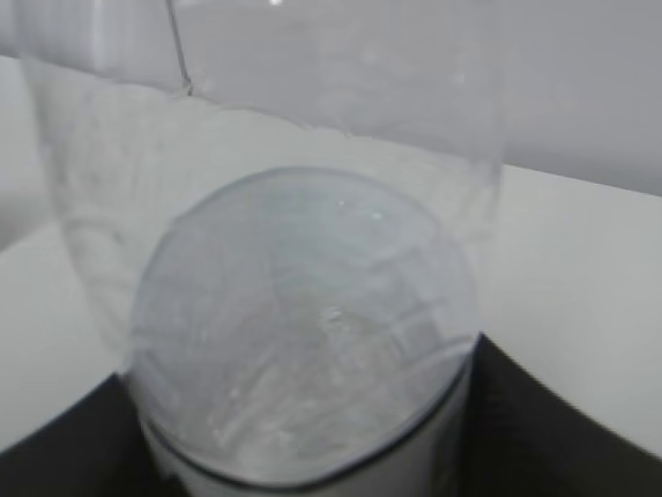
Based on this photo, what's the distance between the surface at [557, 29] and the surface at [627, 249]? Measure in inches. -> around 4.9 inches
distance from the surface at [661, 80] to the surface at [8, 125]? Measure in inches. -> around 19.4 inches
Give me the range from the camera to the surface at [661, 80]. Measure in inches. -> around 11.6 inches
